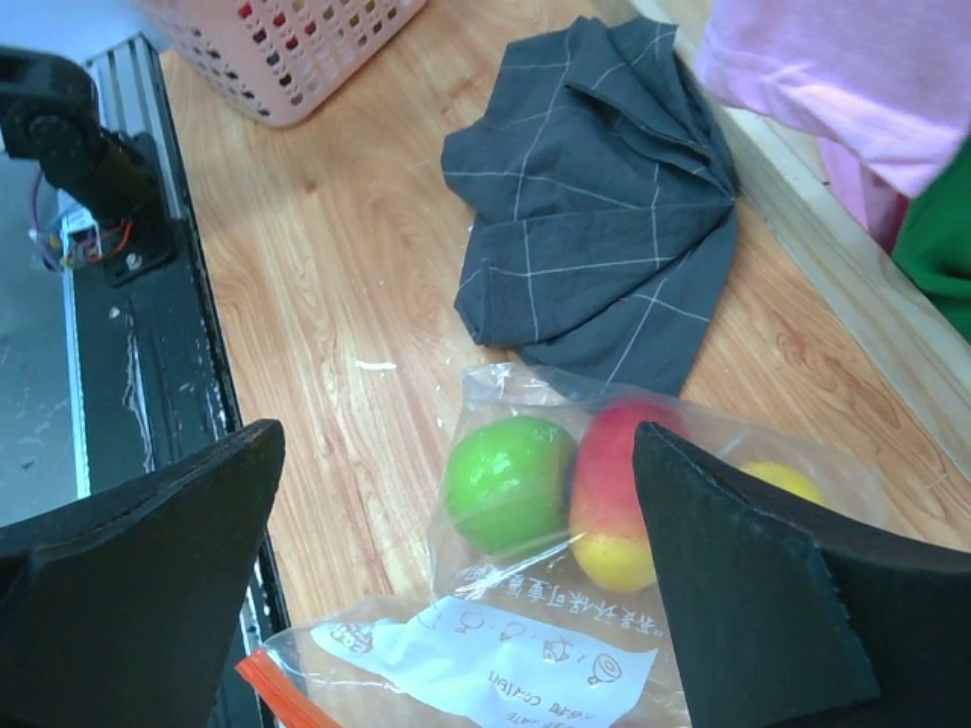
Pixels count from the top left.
Prompt: how far is it the white label near <490, 666> to the yellow fruit near <618, 564>
Response: About 0.073 m.

Prompt: need width of the green fruit near <507, 473>
Response: About 0.064 m.

Prompt: From this vantage point, how far off is the yellow fruit near <618, 564>?
Response: About 0.261 m.

